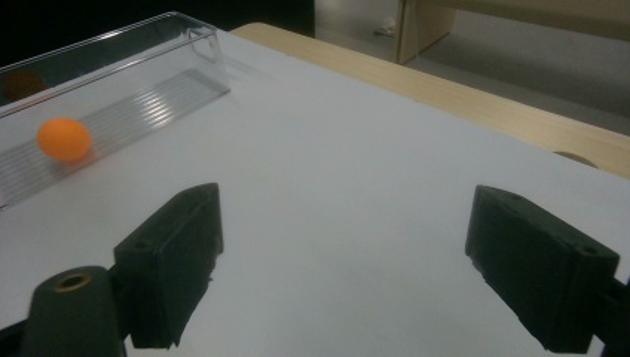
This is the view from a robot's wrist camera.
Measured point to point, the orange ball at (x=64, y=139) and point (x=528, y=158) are forty-one centimetres apart.
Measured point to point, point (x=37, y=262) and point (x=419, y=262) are twenty-eight centimetres apart.
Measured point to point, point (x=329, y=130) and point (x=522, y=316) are twenty-seven centimetres apart.
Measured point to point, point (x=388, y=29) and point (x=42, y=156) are two hundred twenty-three centimetres apart.
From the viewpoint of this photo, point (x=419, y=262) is twenty-two centimetres away.
